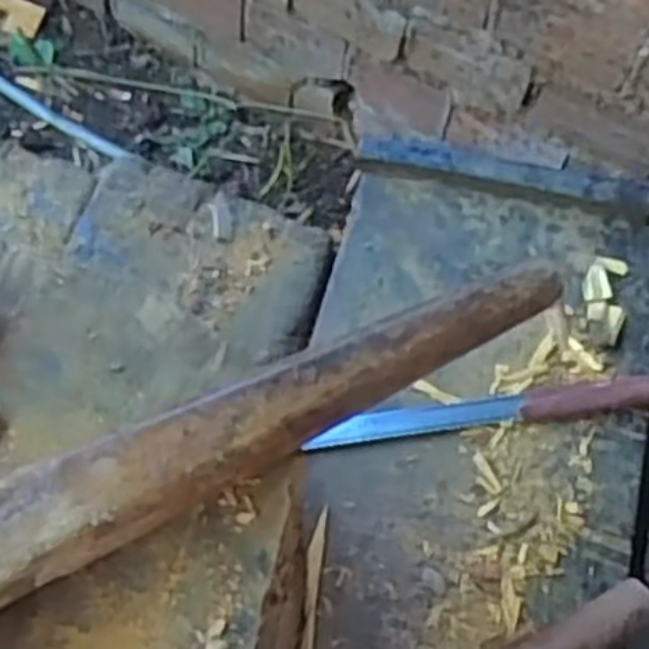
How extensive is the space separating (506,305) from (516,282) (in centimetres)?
1.5

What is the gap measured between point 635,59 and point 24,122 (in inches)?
36.57

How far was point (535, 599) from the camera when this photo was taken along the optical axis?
61.9cm

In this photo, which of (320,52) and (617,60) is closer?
(617,60)

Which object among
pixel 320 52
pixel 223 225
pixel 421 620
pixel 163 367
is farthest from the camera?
pixel 320 52

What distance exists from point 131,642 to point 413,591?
24.8 cm

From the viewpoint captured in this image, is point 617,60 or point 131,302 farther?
point 617,60

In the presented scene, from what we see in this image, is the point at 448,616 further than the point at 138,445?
Yes

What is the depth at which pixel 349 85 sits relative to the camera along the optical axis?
57.01 inches

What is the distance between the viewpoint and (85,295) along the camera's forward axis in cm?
49.5

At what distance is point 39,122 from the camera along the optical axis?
59.65 inches

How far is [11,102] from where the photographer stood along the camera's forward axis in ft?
4.998

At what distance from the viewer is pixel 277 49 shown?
4.813 feet

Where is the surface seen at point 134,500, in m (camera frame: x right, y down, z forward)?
(-0.082, 0.076, 0.404)

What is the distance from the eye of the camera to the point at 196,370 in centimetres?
48.6

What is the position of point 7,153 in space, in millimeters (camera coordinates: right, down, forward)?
(-272, -147, 793)

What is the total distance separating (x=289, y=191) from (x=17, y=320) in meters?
0.994

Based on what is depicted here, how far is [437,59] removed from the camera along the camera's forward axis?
4.247 ft

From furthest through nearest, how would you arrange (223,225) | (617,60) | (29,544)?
1. (617,60)
2. (223,225)
3. (29,544)

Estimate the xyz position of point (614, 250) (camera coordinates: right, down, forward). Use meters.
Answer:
(0.218, -0.055, 0.745)

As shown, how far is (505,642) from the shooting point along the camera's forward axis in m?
0.604

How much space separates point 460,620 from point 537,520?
86 mm

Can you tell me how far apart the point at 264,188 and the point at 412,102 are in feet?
0.818
